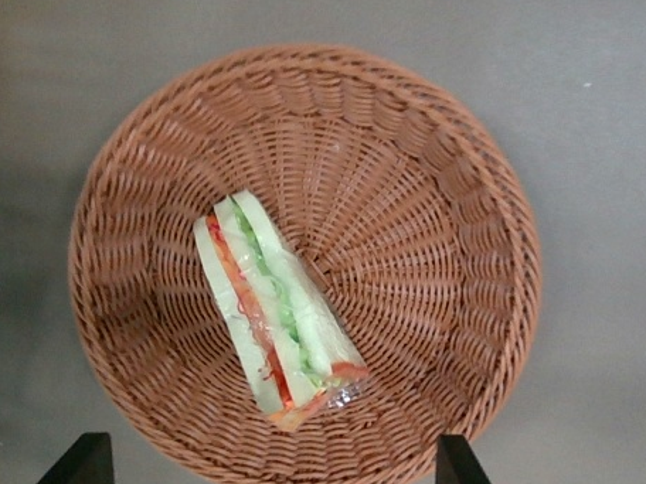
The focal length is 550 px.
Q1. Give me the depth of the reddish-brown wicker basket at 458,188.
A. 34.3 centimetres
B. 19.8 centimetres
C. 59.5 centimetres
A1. A

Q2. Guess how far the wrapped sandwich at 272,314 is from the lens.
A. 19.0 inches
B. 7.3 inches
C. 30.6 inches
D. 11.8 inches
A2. D

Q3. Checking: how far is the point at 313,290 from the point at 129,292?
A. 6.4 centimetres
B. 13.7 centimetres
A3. B

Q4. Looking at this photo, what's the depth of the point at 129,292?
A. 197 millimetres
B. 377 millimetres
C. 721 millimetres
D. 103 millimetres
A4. B

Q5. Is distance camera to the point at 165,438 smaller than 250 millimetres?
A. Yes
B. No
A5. B

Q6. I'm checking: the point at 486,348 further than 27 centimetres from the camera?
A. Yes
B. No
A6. A

